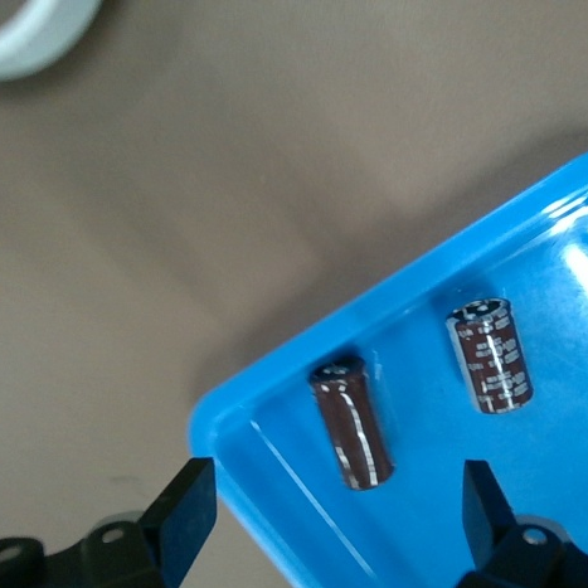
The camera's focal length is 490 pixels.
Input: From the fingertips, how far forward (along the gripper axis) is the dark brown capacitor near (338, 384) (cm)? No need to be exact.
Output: 7cm.
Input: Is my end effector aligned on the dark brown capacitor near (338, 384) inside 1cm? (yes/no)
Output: No.
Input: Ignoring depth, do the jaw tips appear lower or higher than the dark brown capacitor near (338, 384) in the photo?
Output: Lower.
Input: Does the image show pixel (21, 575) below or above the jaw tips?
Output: Below.
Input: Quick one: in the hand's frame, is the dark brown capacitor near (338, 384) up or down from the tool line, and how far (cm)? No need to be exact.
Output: 2cm up.
